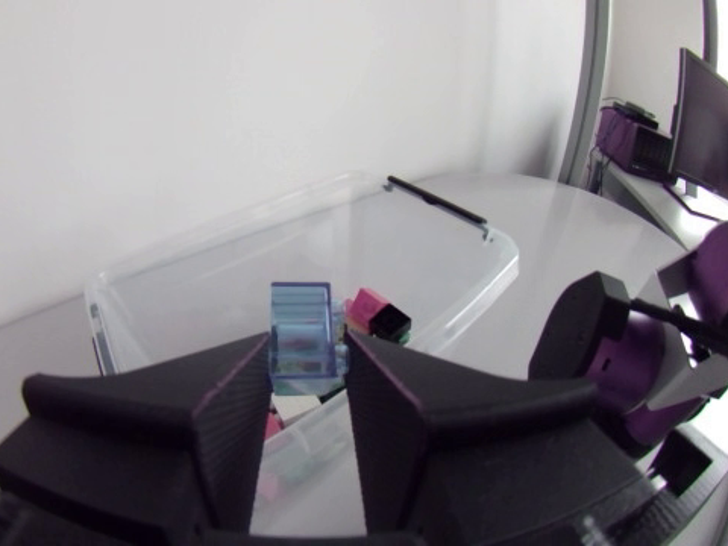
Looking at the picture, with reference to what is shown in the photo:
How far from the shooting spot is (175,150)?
0.404 metres

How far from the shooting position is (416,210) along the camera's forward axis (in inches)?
12.02

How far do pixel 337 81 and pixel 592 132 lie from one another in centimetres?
70.6

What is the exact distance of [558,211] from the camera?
0.688m

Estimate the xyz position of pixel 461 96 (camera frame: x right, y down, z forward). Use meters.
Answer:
(0.245, -0.407, 0.715)

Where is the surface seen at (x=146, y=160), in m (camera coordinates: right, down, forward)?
(-0.294, -0.153, 0.383)

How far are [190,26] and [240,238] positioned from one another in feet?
1.035

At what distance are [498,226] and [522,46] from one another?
2.035 feet

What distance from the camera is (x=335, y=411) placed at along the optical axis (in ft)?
0.477

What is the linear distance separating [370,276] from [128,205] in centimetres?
35.4

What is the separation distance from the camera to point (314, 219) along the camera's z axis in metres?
0.321

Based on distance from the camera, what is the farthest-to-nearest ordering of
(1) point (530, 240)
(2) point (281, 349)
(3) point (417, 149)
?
(3) point (417, 149)
(1) point (530, 240)
(2) point (281, 349)

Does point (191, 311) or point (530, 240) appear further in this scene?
point (530, 240)

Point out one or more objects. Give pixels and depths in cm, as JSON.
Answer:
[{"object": "container", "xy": [446, 249], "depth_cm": 29.7}, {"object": "translucent blue duplo brick", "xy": [304, 328], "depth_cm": 10.3}]

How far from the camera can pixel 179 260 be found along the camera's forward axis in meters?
0.236

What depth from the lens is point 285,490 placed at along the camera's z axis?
0.832ft

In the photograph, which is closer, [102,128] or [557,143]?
[102,128]

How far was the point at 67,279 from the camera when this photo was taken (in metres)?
0.380
